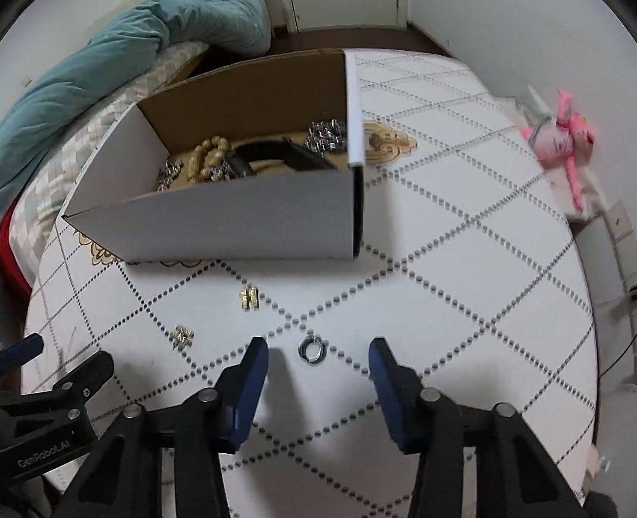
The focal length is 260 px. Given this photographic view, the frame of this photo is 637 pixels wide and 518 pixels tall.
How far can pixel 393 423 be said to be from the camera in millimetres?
70

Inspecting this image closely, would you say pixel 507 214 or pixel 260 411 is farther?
pixel 507 214

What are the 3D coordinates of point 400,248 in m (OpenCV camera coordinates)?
(0.047, -0.006, 0.146)

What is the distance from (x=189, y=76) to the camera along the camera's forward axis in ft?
2.126

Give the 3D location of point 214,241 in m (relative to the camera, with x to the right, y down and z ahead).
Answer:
(-0.056, -0.010, 0.134)

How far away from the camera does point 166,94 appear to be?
0.154 metres

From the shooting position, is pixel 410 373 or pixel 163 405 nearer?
pixel 410 373

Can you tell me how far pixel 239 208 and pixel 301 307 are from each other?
6.2 centimetres

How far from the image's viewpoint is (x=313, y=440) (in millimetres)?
108

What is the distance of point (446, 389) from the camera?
0.110 m

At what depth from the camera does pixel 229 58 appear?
109.2 cm

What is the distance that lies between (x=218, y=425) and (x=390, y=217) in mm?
140

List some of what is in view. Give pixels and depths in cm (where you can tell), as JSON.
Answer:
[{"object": "wooden bead bracelet", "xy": [206, 157]}, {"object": "patterned table", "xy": [448, 286], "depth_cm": 13.3}, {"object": "small silver ring", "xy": [314, 350]}, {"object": "black band", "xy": [273, 155]}, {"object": "pink plush toy", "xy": [564, 136]}, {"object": "white cardboard box", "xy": [234, 217], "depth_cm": 11.2}]

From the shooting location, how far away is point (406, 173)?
6.68 inches

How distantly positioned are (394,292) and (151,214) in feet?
0.426

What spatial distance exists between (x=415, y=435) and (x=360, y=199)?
0.084 metres

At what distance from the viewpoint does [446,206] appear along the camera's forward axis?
15.5cm

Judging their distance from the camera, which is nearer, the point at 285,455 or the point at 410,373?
the point at 410,373
